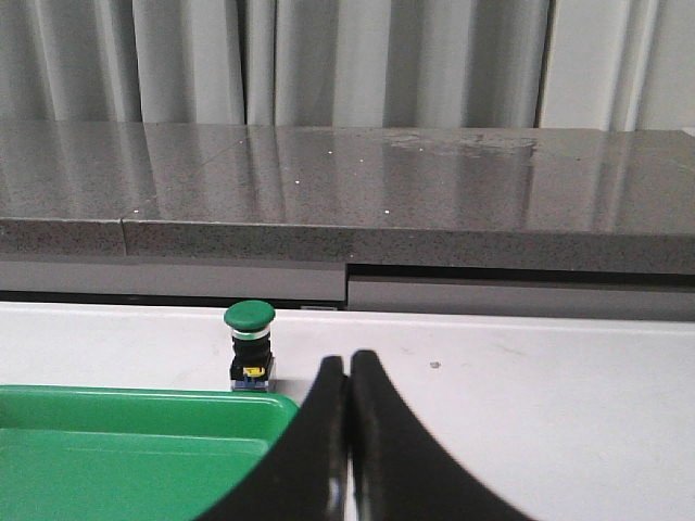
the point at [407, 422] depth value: 8.4 centimeters.
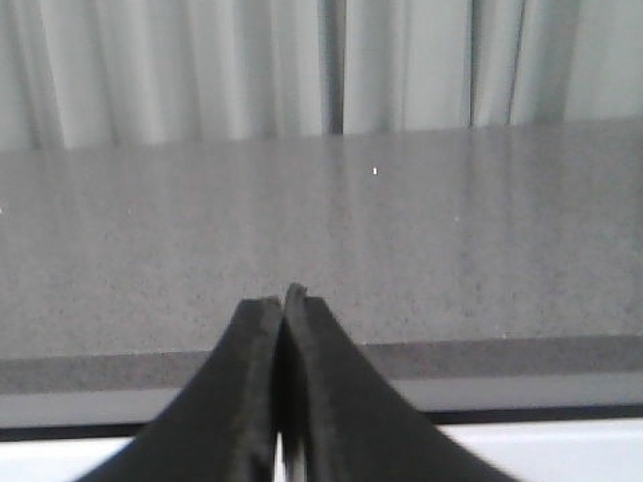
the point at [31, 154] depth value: 112.0 centimeters.
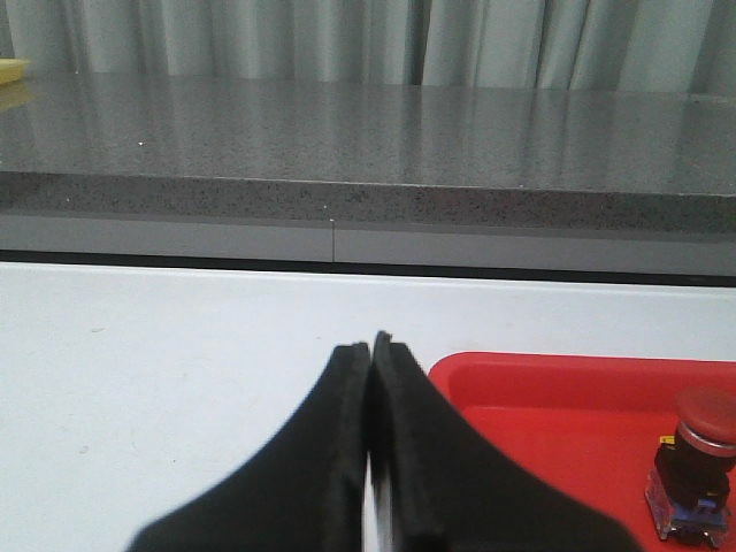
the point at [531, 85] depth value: 109.2 centimeters.
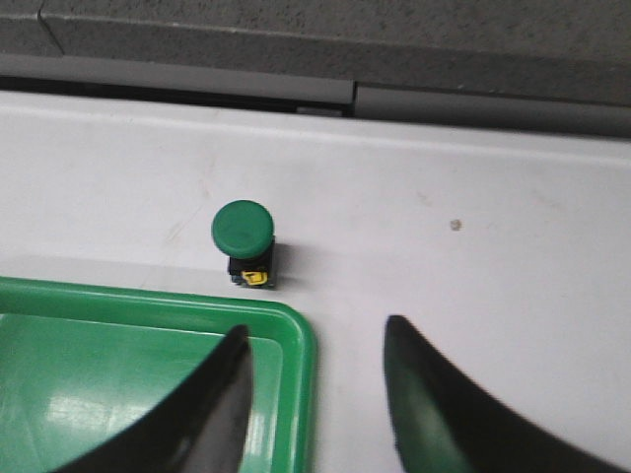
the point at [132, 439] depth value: 6.9 centimeters.
